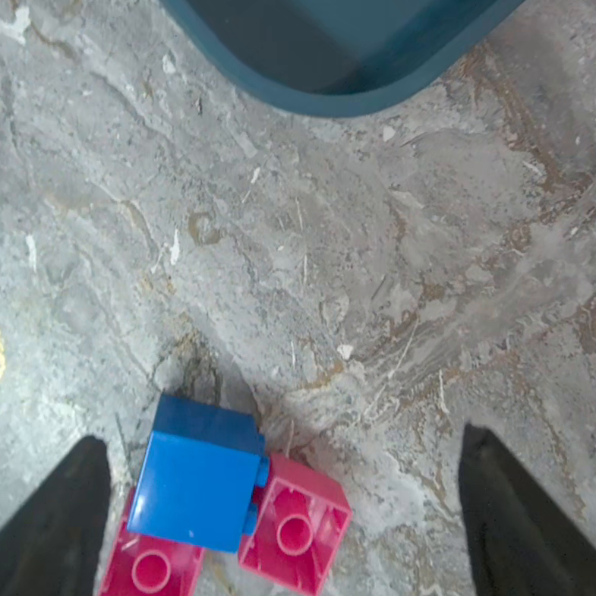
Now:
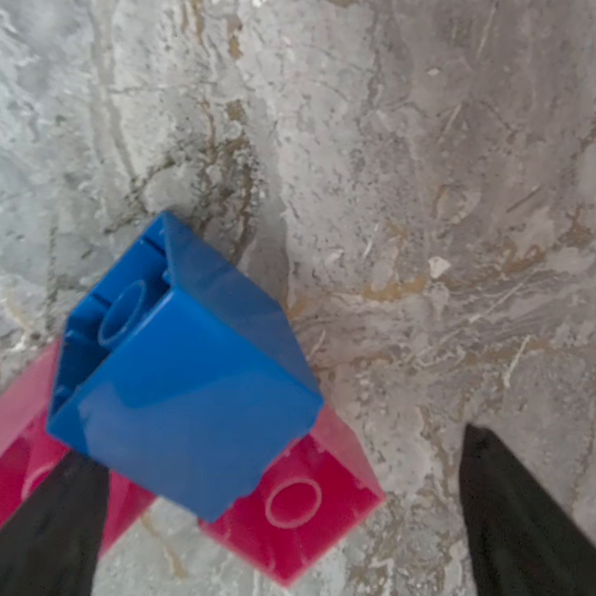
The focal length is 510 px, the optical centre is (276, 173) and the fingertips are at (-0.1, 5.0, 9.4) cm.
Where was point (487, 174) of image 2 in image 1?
[345, 284]
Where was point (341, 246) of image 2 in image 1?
[276, 364]
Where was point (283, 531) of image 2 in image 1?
[299, 558]
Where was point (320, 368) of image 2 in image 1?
[301, 446]
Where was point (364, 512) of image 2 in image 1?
[345, 529]
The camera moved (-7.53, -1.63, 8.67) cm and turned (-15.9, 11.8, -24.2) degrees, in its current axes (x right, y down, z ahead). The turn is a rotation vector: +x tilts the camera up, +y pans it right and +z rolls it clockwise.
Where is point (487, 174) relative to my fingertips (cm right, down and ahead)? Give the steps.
Same point in image 1: (345, 284)
Lens distortion: small
With the camera's turn undone = (345, 284) rotated by (15.9, -11.8, 24.2) degrees = (220, 141)
Disparity in x = 220 - 487 = -267 px
Pixels from centre = 220 - 276 = -56 px
Depth = (focal length * move right - pixels from centre * move ahead) / disparity = (510 * (-7.53) - (-56) * 8.67) / (-267) = (-3840.3 - (-485.52)) / (-267) = -3354.78 / (-267) = 12.6 cm
Right of the camera = (x - centre x) * depth / focal length = (487 - 276) * 12.6 / 510 = 5.2 cm
Down from the camera = (y - centre y) * depth / focal length = (174 - 173) * 12.6 / 510 = 0.0 cm
From the fingertips = (right, down, depth) - fingertips = (5.2, 0.0, 12.6) - (-0.1, 5.0, 9.4) = (5.3, -5.0, 3.2) cm
Would closing now pinch that exact spot? no
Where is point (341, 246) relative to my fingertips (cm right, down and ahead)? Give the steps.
Same point in image 1: (276, 364)
Lens distortion: small
With the camera's turn undone = (276, 364) rotated by (15.9, -11.8, 24.2) degrees = (127, 184)
Disparity in x = 127 - 341 = -214 px
Pixels from centre = 127 - 276 = -149 px
Depth = (focal length * move right - pixels from centre * move ahead) / disparity = (510 * (-7.53) - (-149) * 8.67) / (-214) = (-3840.3 - (-1291.83)) / (-214) = -2548.47 / (-214) = 11.9 cm
Right of the camera = (x - centre x) * depth / focal length = (341 - 276) * 11.9 / 510 = 1.5 cm
Down from the camera = (y - centre y) * depth / focal length = (246 - 173) * 11.9 / 510 = 1.7 cm
From the fingertips = (right, down, depth) - fingertips = (1.5, 1.7, 11.9) - (-0.1, 5.0, 9.4) = (1.6, -3.3, 2.5) cm
Would closing now pinch that exact spot? no
